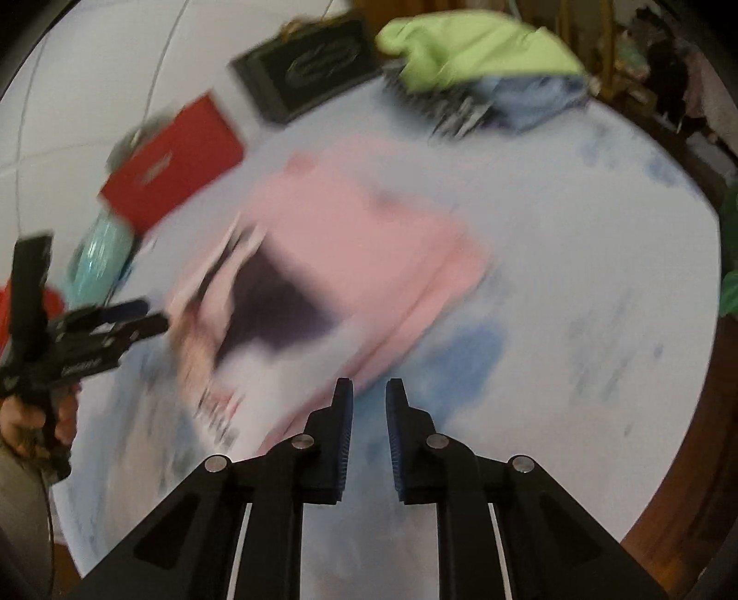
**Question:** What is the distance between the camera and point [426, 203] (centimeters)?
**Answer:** 25.2 centimeters

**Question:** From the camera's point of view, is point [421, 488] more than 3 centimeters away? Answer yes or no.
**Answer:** yes

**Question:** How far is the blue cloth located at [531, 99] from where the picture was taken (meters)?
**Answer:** 0.236 meters

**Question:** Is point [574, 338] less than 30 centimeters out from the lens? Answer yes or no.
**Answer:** yes

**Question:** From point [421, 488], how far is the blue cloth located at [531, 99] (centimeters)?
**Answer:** 40.1 centimeters

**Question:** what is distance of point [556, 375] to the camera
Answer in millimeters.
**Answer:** 155 millimeters

